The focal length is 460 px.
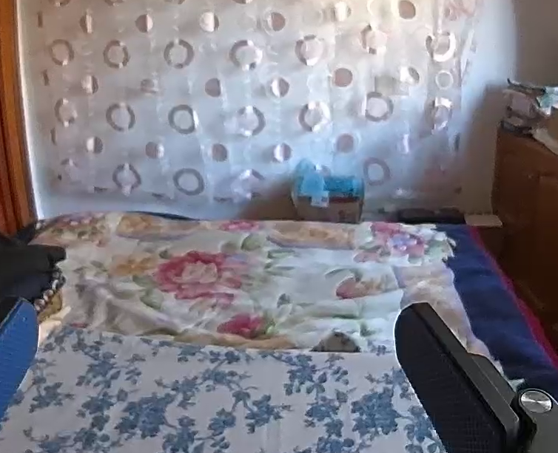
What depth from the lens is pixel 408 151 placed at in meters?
2.095

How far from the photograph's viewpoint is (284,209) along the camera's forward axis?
2.230m

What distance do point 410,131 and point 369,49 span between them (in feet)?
1.389

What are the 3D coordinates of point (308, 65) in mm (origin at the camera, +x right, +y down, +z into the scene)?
(145, -728, 1987)

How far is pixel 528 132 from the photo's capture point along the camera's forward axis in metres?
1.818

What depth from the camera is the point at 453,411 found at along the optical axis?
88 millimetres

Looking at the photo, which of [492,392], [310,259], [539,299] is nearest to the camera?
[492,392]

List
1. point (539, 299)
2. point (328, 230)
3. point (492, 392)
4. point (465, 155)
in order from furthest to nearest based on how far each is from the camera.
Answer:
point (465, 155), point (539, 299), point (328, 230), point (492, 392)

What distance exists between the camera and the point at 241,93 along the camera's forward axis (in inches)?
80.34

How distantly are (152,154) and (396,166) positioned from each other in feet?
3.884

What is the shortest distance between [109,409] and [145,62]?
1900 millimetres

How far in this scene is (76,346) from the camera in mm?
499

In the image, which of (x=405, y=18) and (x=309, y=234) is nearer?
(x=309, y=234)

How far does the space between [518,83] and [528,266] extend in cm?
82.4

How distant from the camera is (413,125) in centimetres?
204.9

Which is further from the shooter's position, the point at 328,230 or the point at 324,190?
the point at 324,190

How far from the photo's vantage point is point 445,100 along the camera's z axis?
1992 millimetres

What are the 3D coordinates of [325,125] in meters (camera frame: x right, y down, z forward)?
(0.224, -0.467, 2.086)

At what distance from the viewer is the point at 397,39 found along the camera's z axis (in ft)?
6.272

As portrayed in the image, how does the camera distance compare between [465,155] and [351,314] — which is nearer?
[351,314]

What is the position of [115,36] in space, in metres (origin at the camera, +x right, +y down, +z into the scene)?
(-0.771, -0.902, 1.936)

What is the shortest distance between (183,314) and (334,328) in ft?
1.146

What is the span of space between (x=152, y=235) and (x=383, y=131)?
47.00 inches
